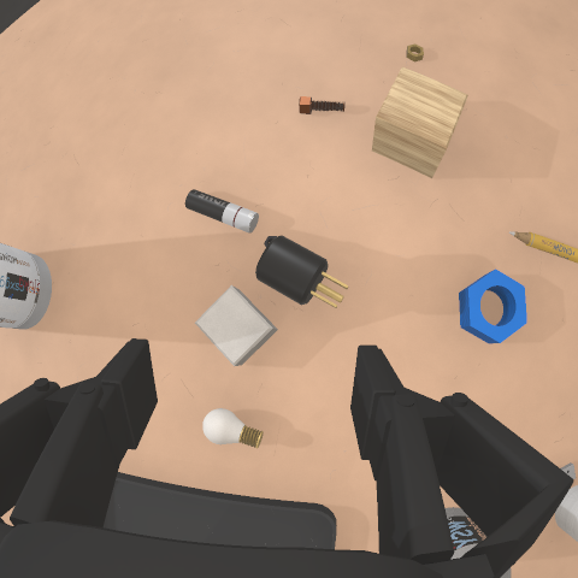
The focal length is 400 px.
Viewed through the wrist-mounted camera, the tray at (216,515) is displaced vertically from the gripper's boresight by 15.3 cm down.
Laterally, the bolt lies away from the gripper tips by 3.3 cm to the right.
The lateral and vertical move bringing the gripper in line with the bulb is 2.2 cm to the left and 8.5 cm down.
